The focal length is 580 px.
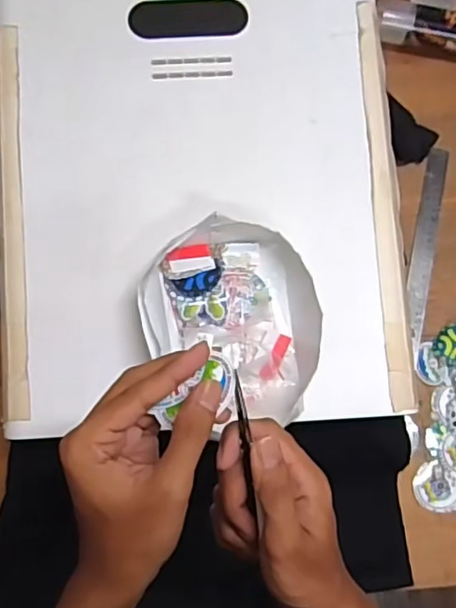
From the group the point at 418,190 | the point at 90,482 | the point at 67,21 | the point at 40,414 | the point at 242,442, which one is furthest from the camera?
the point at 418,190

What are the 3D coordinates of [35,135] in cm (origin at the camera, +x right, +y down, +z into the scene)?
(-19.4, -16.8, 59.8)

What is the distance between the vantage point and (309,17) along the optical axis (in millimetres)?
647

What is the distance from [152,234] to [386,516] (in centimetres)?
42.7

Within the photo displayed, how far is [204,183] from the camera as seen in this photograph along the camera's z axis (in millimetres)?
606

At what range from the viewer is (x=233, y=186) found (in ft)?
1.989

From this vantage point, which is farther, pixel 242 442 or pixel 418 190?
pixel 418 190

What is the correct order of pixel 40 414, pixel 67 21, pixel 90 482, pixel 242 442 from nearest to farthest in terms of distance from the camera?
pixel 90 482, pixel 242 442, pixel 40 414, pixel 67 21

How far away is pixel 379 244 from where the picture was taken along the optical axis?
23.74 inches

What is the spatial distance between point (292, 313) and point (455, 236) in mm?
341

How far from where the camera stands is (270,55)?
0.635 meters

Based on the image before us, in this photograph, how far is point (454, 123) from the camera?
825mm

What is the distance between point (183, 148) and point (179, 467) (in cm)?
39.1

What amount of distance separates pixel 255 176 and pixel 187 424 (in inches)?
13.84

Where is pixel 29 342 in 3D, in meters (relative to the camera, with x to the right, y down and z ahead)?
(-0.192, 0.037, 0.554)

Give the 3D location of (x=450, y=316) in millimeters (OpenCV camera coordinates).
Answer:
(286, 18, 769)

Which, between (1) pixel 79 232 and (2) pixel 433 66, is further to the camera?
(2) pixel 433 66

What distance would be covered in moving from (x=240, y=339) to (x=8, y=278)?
0.237 m

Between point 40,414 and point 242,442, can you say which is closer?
point 242,442

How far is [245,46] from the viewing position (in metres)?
0.639

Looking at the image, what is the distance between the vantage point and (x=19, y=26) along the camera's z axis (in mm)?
624

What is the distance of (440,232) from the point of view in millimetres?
797

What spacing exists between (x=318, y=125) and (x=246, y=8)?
148 millimetres
